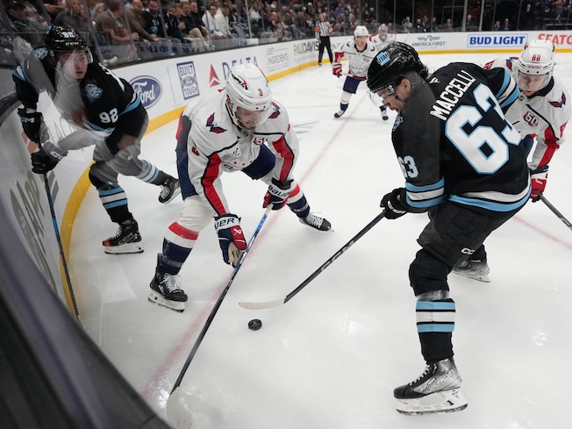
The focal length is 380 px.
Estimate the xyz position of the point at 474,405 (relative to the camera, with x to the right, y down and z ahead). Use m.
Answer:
(0.71, 0.72, 1.40)

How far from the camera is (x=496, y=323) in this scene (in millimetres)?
1745

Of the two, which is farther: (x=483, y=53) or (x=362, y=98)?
(x=483, y=53)

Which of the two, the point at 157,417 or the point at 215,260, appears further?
the point at 215,260

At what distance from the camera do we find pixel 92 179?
2406 millimetres

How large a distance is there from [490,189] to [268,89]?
3.22 feet

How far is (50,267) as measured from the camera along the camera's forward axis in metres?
1.52

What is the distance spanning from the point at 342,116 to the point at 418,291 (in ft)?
15.1

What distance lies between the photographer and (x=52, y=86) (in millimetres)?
2279

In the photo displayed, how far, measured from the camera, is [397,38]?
44.2 feet

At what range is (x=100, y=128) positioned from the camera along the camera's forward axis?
236 centimetres

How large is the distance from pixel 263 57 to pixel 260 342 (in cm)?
827

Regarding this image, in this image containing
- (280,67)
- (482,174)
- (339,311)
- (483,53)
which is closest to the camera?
(482,174)

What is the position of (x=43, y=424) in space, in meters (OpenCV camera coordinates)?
(-0.25, 0.22, 0.39)

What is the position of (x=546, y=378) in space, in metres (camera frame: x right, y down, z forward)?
(1.03, 0.64, 1.46)

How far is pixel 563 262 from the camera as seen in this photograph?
211 centimetres

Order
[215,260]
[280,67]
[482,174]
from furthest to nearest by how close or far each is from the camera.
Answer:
[280,67] → [215,260] → [482,174]

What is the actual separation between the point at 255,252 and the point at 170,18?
536 centimetres

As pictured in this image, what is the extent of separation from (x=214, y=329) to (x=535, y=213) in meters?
2.34

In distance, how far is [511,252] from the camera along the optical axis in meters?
2.25

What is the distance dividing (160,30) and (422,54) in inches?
389

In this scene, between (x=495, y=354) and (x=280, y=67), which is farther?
(x=280, y=67)

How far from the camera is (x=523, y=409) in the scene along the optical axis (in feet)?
4.46
